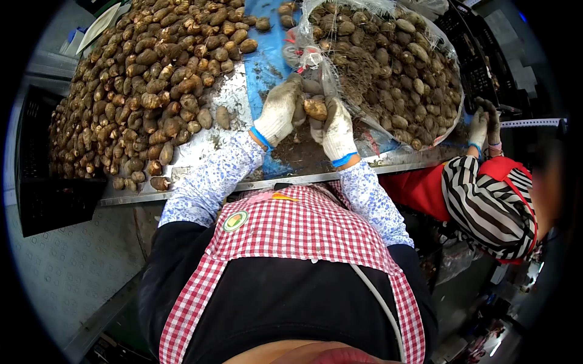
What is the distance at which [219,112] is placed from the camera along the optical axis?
0.436 metres

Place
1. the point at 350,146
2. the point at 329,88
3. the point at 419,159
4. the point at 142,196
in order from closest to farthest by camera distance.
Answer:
the point at 350,146 < the point at 329,88 < the point at 142,196 < the point at 419,159

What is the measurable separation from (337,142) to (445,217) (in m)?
0.510

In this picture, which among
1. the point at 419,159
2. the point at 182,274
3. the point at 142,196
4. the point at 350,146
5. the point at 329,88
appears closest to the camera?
the point at 182,274

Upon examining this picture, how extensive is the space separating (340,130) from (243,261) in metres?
0.258

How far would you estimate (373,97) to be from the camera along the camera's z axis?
454mm

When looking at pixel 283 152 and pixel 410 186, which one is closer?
pixel 283 152

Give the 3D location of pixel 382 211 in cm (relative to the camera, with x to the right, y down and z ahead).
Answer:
(17.9, 5.9, 32.3)

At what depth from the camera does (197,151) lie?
46.8 centimetres

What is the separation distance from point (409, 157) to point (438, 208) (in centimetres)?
21.8

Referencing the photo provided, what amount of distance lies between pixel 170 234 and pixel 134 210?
5.267 ft

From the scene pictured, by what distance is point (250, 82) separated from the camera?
18.14 inches

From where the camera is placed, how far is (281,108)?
303 millimetres

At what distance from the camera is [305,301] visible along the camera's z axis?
140mm

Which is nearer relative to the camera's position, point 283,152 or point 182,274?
point 182,274

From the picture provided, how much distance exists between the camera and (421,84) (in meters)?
0.370

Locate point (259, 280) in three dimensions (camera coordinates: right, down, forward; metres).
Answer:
(-0.027, 0.094, 0.156)

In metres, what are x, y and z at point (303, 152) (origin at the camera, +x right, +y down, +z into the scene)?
(0.036, -0.072, 0.472)

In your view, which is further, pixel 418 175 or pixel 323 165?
pixel 418 175

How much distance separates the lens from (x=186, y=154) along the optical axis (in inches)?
18.38

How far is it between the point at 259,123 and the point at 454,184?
0.524 metres

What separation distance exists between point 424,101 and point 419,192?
0.328 m

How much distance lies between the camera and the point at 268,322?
0.398 ft
